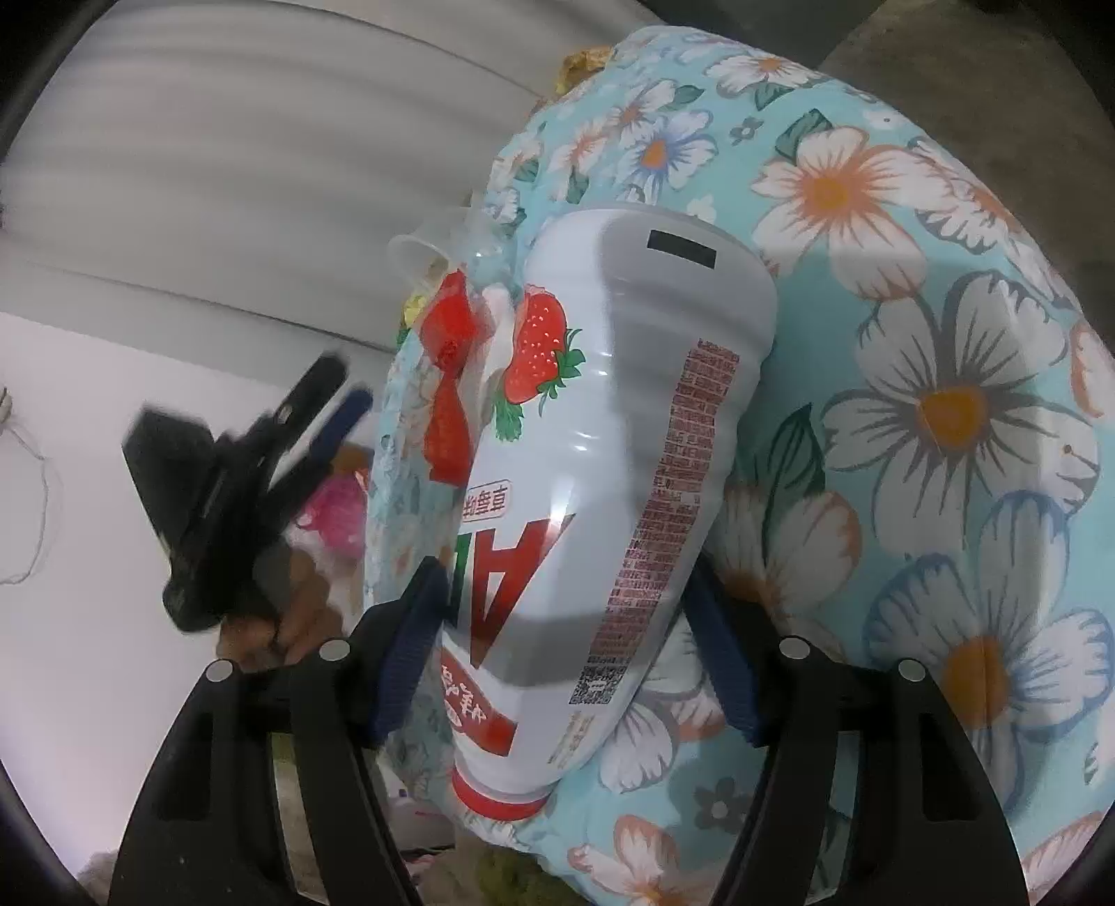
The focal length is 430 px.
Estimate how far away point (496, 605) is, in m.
0.097
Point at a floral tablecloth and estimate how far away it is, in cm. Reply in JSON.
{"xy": [927, 390], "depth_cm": 7.7}
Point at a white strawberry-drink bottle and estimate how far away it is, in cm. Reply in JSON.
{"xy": [614, 447], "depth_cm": 8.8}
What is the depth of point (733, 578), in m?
0.114
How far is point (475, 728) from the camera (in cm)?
10.4
